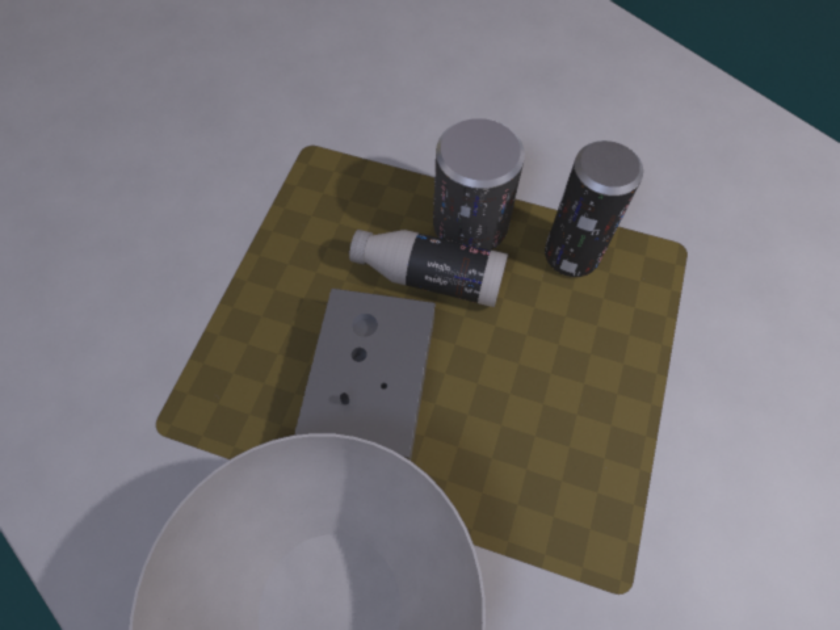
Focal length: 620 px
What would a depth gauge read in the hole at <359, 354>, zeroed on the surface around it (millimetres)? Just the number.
17
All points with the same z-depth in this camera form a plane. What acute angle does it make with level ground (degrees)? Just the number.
26
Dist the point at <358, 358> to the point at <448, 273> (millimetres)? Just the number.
106
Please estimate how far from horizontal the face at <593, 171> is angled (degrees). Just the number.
1
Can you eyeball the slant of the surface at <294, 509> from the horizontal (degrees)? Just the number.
53
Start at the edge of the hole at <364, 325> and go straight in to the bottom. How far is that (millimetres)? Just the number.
11
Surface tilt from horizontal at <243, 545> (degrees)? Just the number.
55
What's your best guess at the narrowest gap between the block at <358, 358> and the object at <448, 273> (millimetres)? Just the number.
18
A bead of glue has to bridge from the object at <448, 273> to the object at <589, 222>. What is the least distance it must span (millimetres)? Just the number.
43
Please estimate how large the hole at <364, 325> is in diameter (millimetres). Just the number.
22
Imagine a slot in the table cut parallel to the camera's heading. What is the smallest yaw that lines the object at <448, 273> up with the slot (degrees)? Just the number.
75
